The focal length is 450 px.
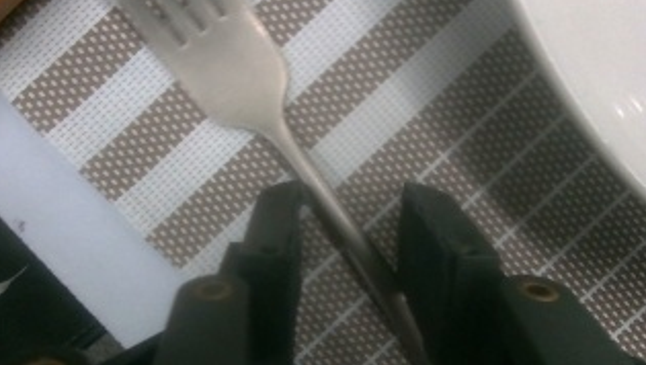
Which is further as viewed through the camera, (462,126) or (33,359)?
(462,126)

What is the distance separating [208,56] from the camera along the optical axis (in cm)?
10.7

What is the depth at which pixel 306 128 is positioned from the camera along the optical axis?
0.360 ft

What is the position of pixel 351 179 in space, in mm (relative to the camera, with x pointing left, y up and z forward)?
(-7, 1, 111)

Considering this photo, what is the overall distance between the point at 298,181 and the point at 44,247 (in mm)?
68

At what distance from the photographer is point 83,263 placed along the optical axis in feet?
0.369

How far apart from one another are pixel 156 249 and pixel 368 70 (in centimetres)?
6.9

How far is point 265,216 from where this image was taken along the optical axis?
0.082 m

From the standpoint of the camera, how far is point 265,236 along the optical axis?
0.075 meters

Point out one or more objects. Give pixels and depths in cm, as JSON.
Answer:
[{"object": "striped placemat", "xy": [411, 72], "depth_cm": 11.0}, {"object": "fork", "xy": [230, 62], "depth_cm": 10.7}]

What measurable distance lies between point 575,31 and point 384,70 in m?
0.043

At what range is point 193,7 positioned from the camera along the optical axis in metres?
0.106

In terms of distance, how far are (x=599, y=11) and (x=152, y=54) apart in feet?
0.310

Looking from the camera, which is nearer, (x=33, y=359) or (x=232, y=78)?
(x=33, y=359)

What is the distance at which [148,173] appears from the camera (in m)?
0.110

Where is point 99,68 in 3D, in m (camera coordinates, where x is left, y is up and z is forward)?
(0.055, 0.028, 0.107)

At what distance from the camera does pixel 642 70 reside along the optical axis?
82 mm
